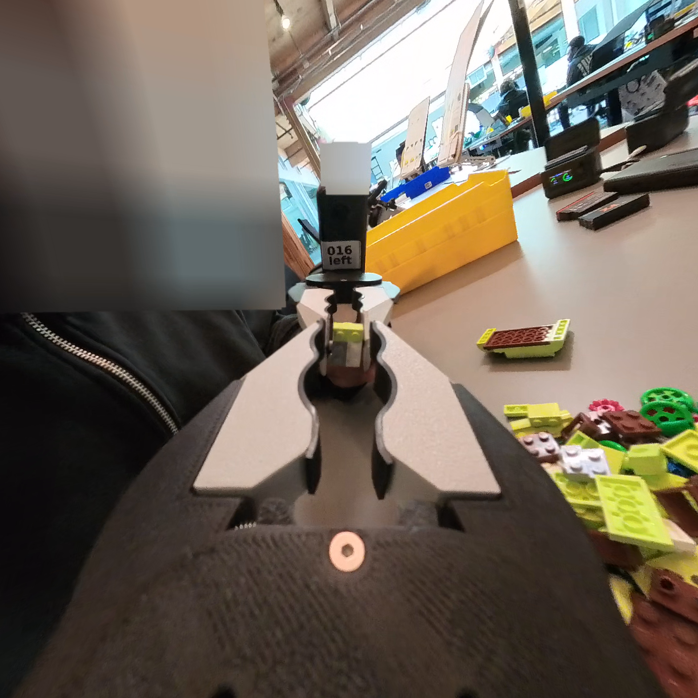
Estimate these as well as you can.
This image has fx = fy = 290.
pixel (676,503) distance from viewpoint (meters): 0.11
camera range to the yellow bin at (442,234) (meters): 0.45
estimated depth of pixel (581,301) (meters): 0.26
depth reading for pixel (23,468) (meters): 0.14
